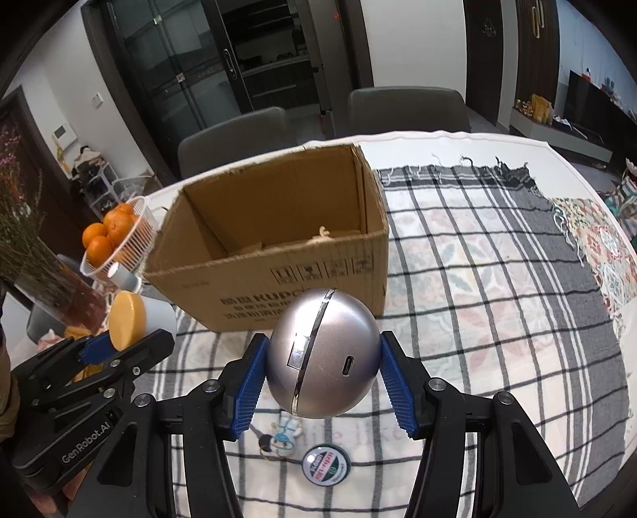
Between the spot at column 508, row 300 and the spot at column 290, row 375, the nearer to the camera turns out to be the spot at column 290, row 375.
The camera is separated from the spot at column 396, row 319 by 11.1 inches.
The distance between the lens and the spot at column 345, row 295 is 4.4 inches.
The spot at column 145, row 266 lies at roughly 7.8 inches from the camera.
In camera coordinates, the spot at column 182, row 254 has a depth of 10.4 inches.
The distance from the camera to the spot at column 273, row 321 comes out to 11.1 inches.
